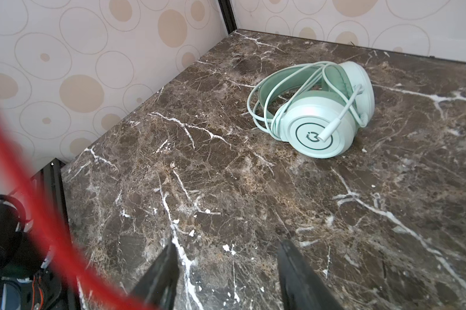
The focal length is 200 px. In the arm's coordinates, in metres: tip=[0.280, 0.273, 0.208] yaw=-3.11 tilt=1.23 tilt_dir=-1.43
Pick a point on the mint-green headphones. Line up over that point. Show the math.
Mint-green headphones: at (312, 123)
Where the gripper would land: (279, 299)
Gap right in the image ≈ 0.087 m
Gap up in the image ≈ 0.170 m
Image right, in the arm's axes = (cos(yaw), sin(yaw)) = (cos(-3.11), sin(-3.11)) = (-1.000, -0.032)
Image up, in the arm's axes = (-sin(yaw), cos(yaw)) = (0.032, -1.000)
Move = gap right × image right + gap up × image up = 0.087 × (-1.000, -0.032) + 0.170 × (0.032, -1.000) = (-0.082, -0.173) m
Target = tip + move = (0.280, 0.273) + (-0.082, -0.173) = (0.198, 0.100) m
Length of the move = √((-0.082)² + (-0.173)²) = 0.191 m
Already lined up (within 0.02 m)? 0.191 ≥ 0.02, so no
